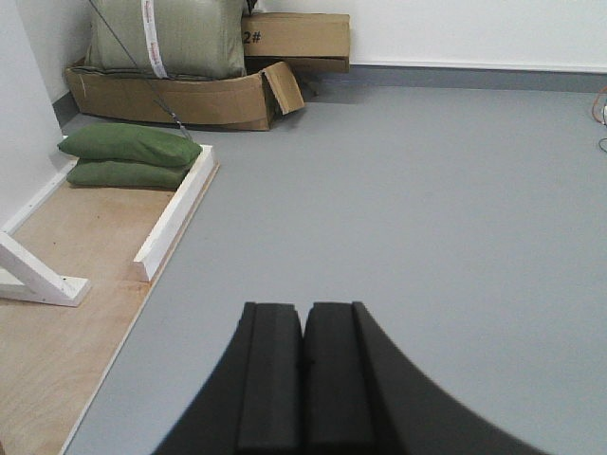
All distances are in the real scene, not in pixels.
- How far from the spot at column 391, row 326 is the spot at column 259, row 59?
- 1.45 meters
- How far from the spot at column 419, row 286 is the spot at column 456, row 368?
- 0.27 meters
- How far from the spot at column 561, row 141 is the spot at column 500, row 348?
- 1.18 meters
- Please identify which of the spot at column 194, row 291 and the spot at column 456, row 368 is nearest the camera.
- The spot at column 456, row 368
